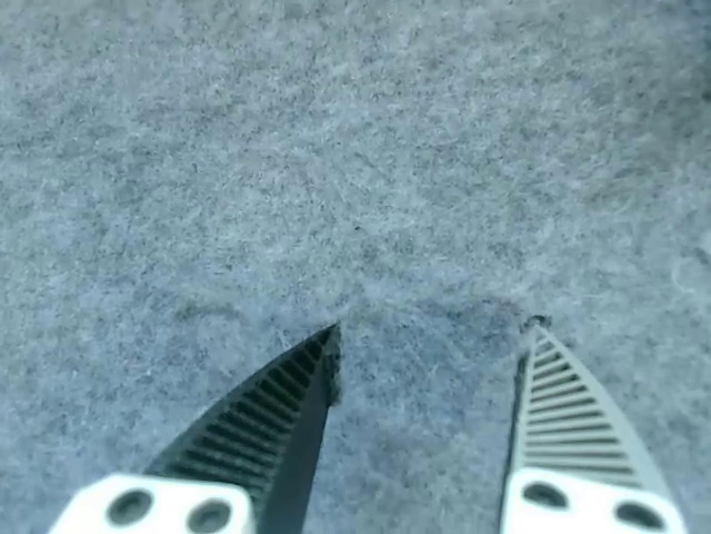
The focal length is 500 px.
Measure the straight-line distance from the point at x=529, y=76 to the point at x=709, y=379.
[A] 0.094 m [B] 0.163 m
A
depth from camera for the point at x=160, y=329
[A] 0.747 m [B] 0.440 m [C] 0.152 m [D] 0.259 m
C
distance from camera to the point at x=3, y=120?
[A] 0.184 m [B] 0.265 m [C] 0.382 m [D] 0.128 m
A
Based on this photo, what's the distance between the point at x=164, y=236 and the point at x=160, y=329?
[A] 0.060 m [B] 0.030 m
B
Quick one: depth of the point at x=164, y=236?
[A] 0.159 m [B] 0.037 m [C] 0.077 m [D] 0.018 m
A
I need to know which of the point at x=709, y=379 and the point at x=203, y=19 is farther from the camera.
[A] the point at x=709, y=379 [B] the point at x=203, y=19
B
What's the distance to the point at x=226, y=162 from the camera position?
[A] 0.767 m [B] 1.674 m [C] 0.352 m [D] 0.161 m
D
